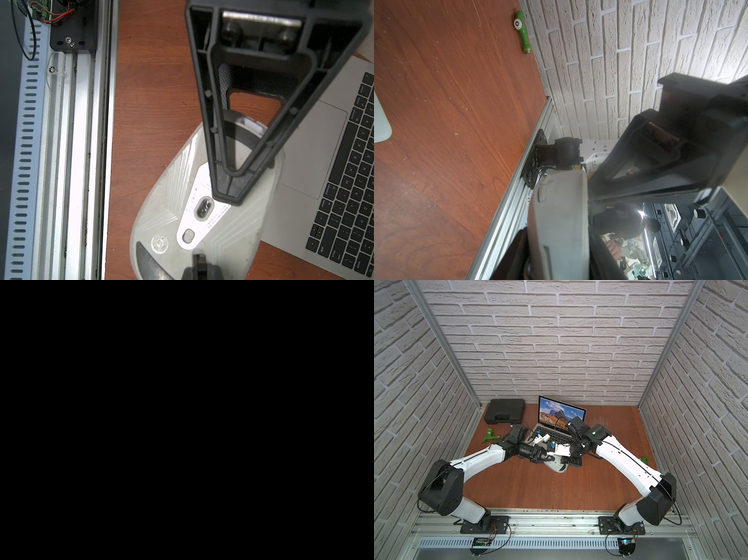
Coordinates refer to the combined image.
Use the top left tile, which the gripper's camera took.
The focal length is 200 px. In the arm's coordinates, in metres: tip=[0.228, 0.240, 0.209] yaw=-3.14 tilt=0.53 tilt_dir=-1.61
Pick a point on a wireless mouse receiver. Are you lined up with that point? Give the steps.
Wireless mouse receiver: at (199, 260)
Where the gripper would land: (201, 213)
Gap right in the image ≈ -0.002 m
Gap up in the image ≈ 0.009 m (as if seen from straight overhead; perspective puts the point's pixel below the landing spot)
Image right, in the arm's axes = (cos(yaw), sin(yaw)) = (cos(-3.14), sin(-3.14)) = (-1.000, -0.002)
Image up, in the arm's axes = (-sin(yaw), cos(yaw)) = (0.002, -1.000)
Move = gap right × image right + gap up × image up = -0.002 × (-1.000, -0.002) + 0.009 × (0.002, -1.000) = (0.002, -0.009) m
Target = tip + move = (0.228, 0.240) + (0.002, -0.009) = (0.230, 0.231) m
Distance to move = √(0.002² + (-0.009)²) = 0.009 m
Lined up (within 0.02 m)? 0.009 < 0.02, so yes
